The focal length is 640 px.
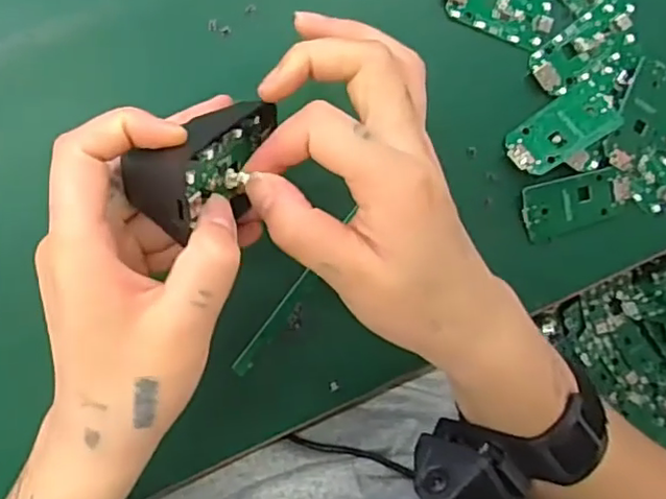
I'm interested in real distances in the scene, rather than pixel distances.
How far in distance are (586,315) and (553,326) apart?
47mm

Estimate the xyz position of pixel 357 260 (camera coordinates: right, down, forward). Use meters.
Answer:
(0.008, 0.002, 0.249)

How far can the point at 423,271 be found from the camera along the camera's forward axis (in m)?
0.252

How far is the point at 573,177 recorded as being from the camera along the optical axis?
38.0 centimetres

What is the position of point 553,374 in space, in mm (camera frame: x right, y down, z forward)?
(95, 52, 312)

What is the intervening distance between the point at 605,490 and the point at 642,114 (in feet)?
0.677

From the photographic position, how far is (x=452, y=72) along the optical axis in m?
0.364

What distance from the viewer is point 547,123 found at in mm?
373

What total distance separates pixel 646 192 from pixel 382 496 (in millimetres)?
230

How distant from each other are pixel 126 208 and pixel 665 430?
27.87 inches

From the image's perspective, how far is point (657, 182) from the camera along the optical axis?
0.402 m

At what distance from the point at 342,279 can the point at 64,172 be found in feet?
0.367

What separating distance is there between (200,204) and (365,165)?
0.063 m

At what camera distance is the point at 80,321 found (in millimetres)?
221

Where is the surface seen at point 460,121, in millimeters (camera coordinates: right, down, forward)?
(71, -75, 369)

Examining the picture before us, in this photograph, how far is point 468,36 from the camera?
0.360m

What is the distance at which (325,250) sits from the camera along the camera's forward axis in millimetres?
249

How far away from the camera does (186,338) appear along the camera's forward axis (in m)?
0.230
